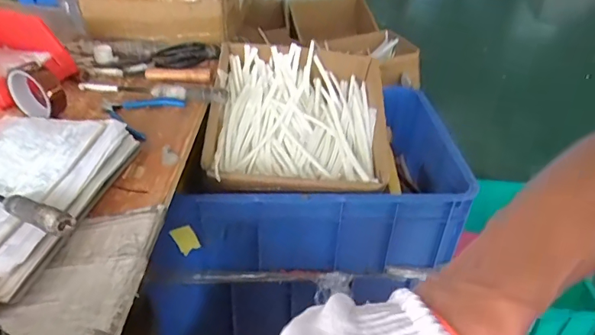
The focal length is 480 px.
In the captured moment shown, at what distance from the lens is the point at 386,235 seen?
32.41 inches

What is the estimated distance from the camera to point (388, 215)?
79.2 centimetres

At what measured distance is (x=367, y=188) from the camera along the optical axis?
0.800 m

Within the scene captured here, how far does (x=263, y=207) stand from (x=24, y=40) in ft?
1.752

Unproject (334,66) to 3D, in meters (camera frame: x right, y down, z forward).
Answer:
(0.077, -0.209, 0.979)

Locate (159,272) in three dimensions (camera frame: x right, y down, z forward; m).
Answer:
(-0.245, 0.185, 0.843)

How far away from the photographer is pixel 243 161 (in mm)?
874

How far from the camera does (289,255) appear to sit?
0.840m

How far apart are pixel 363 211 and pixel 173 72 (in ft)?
1.414

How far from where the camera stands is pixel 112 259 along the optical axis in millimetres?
530

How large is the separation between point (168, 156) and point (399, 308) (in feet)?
1.672

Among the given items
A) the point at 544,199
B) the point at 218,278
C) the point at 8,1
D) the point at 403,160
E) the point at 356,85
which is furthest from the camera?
the point at 8,1

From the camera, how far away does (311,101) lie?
0.974 meters

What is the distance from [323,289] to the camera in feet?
2.740

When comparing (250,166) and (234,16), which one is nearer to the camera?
(250,166)

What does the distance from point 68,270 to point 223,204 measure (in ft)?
0.930

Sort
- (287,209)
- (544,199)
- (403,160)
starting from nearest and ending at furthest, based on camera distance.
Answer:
(544,199) → (287,209) → (403,160)

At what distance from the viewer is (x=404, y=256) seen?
855 mm

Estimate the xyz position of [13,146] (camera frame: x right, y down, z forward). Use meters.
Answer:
(-0.390, -0.029, 0.654)

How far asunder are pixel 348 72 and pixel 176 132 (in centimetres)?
40.7

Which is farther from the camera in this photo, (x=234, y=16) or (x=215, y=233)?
(x=234, y=16)

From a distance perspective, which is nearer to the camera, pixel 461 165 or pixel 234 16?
pixel 461 165

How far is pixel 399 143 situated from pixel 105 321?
78.2cm
